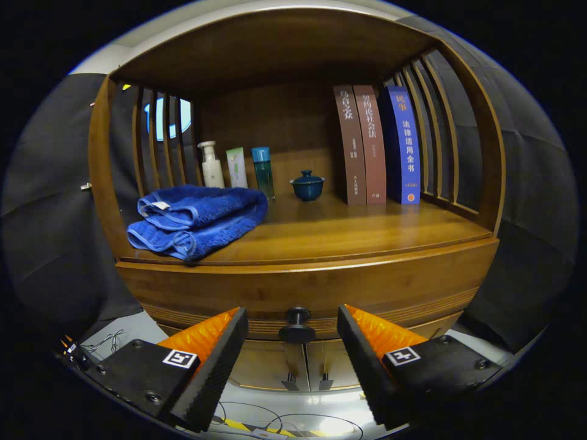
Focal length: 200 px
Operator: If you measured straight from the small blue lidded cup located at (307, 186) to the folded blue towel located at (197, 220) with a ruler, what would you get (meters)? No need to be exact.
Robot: The distance separating the small blue lidded cup located at (307, 186) and the folded blue towel located at (197, 220) is roughly 0.24 meters.
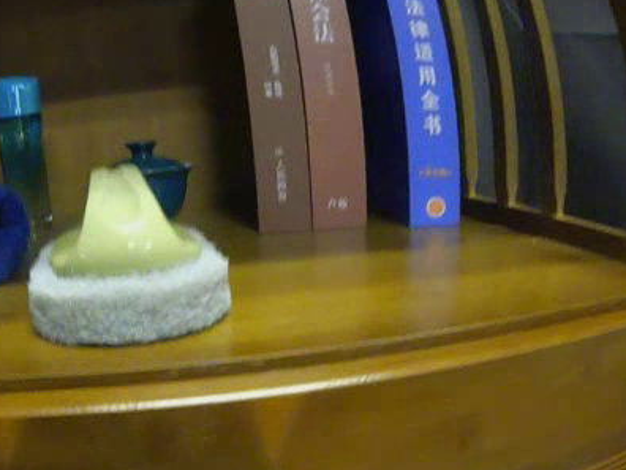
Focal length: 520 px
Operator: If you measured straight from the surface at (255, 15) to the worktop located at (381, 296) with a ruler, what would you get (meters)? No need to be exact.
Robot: The distance separating the surface at (255, 15) and the worktop located at (381, 296) is roughly 0.22 meters.
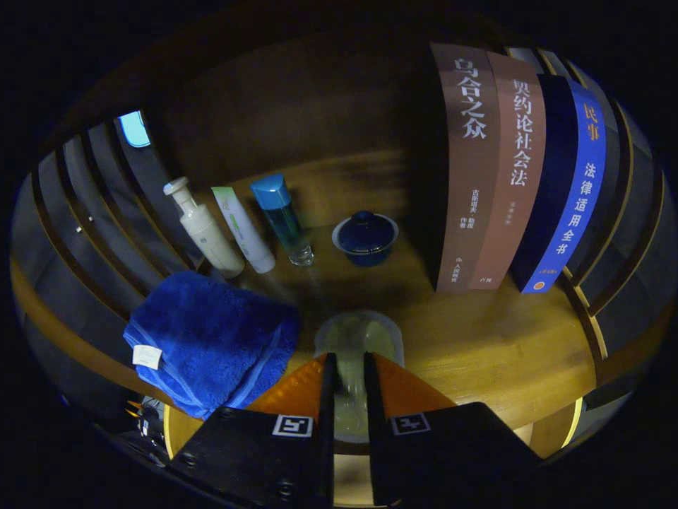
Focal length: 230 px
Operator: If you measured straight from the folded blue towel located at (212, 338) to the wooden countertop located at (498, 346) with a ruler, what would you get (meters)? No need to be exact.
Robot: The distance separating the folded blue towel located at (212, 338) and the wooden countertop located at (498, 346) is roughly 0.26 meters.
